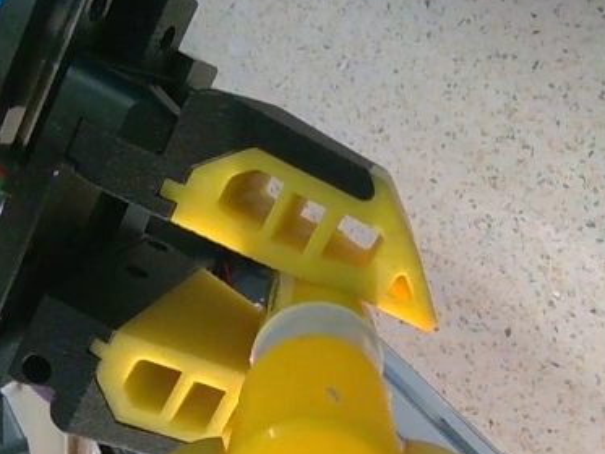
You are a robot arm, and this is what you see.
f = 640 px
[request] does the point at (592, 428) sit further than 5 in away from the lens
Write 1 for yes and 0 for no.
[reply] 1
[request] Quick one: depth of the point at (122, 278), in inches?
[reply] Approximately 5.7 in
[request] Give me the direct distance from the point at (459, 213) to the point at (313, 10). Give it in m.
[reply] Approximately 0.164 m
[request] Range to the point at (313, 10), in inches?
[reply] Approximately 15.9 in
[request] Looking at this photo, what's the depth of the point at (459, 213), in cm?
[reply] Approximately 33.6 cm
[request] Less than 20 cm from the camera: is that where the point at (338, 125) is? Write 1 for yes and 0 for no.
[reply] 0
